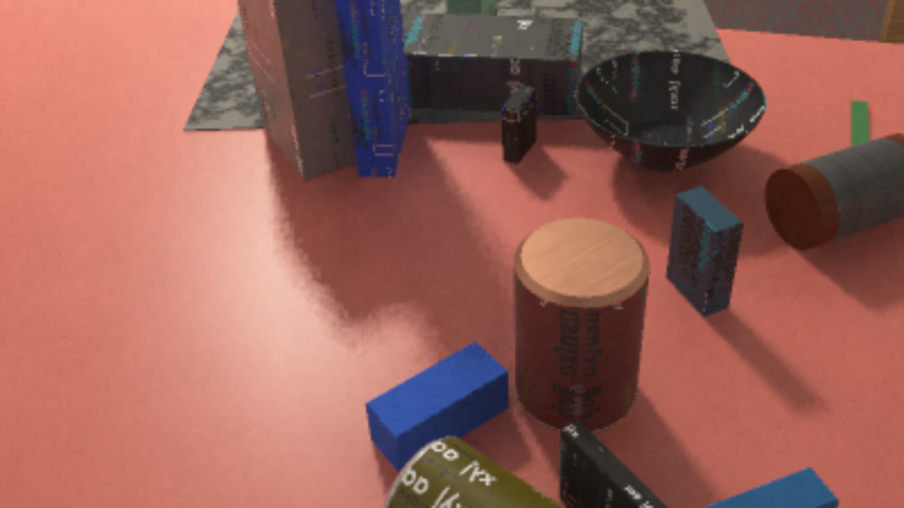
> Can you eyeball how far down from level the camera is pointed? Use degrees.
~40°
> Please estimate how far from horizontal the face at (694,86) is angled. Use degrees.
~51°
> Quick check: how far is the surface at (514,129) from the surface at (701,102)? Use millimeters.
~165 mm
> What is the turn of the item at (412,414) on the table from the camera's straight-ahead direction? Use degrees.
~57°
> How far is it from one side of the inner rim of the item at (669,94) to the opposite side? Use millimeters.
~145 mm
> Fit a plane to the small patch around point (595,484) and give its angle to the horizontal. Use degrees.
~89°
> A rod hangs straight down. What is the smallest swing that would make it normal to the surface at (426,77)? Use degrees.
~90°
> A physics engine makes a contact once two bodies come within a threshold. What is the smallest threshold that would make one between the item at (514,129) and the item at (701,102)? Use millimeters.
~33 mm
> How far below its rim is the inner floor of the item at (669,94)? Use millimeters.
~47 mm
